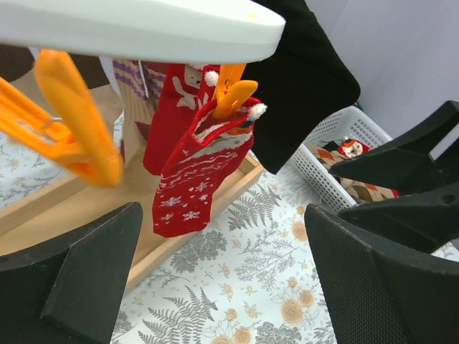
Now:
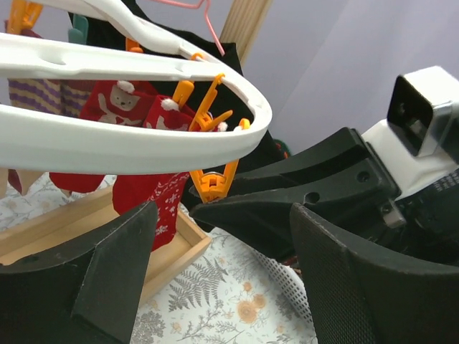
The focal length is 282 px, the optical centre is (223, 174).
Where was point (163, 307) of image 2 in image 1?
[223, 227]
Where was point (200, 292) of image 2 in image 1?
[256, 214]
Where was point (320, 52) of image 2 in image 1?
out of view
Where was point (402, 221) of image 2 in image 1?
out of view
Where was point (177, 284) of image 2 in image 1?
[234, 208]
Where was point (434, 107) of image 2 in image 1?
out of view
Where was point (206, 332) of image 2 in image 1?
[264, 247]
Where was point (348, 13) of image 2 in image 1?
out of view
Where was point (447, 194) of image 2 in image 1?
out of view
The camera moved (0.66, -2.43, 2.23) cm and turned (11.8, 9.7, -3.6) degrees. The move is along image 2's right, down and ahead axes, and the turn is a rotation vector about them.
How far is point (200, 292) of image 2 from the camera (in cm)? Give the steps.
Same point in image 1: (256, 214)
Lens distortion: small
With the camera's turn undone = (256, 214) rotated by (-11.8, -9.7, 3.6) degrees = (204, 276)
Shift in y = 276 - 292 = -16 px
Pixels from centre = 276 - 174 = 102 px
Depth = (focal length × move down - pixels from centre × move ahead) / shift = (282 × (-2.43) - 102 × 2.23) / (-16) = (-685.26 - 227.46) / (-16) = -912.72 / (-16) = 57.0 cm
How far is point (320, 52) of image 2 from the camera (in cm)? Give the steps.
Same point in image 1: out of view, so can't triangulate
Estimated depth ≈ 84.7 cm
